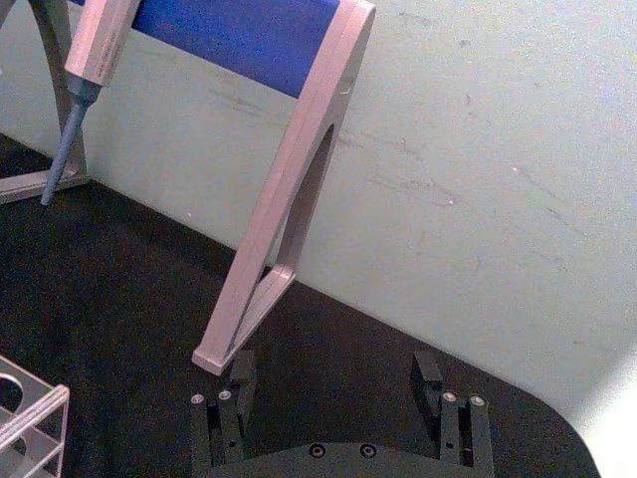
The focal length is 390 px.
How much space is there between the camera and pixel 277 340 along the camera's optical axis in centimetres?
35.5

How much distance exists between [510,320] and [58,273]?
0.434 meters

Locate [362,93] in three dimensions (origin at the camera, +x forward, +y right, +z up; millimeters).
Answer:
(372, 44, 139)

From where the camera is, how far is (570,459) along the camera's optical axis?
1.183 feet

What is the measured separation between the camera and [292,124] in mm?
259

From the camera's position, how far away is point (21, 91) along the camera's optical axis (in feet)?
1.575

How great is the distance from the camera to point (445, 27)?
0.336 meters

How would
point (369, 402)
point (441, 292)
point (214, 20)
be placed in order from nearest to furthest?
point (214, 20), point (369, 402), point (441, 292)

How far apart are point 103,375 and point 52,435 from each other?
7.6cm

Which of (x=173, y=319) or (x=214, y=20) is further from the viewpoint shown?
(x=173, y=319)

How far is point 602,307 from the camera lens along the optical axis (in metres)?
0.381

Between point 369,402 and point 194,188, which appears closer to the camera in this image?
point 369,402

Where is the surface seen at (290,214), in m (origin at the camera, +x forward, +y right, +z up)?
(0.383, -0.025, 0.024)

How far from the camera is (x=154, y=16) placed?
275mm

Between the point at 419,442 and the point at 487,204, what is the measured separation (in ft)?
0.732

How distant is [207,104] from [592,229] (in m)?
0.403

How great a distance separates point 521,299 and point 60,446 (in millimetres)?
397

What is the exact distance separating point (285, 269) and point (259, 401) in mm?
157

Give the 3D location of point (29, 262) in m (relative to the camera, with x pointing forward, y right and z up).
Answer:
(0.329, -0.243, -0.020)

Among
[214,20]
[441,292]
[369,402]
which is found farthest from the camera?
[441,292]

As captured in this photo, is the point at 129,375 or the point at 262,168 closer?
the point at 129,375

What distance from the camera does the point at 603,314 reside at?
15.09 inches

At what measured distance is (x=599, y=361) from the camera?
400 millimetres
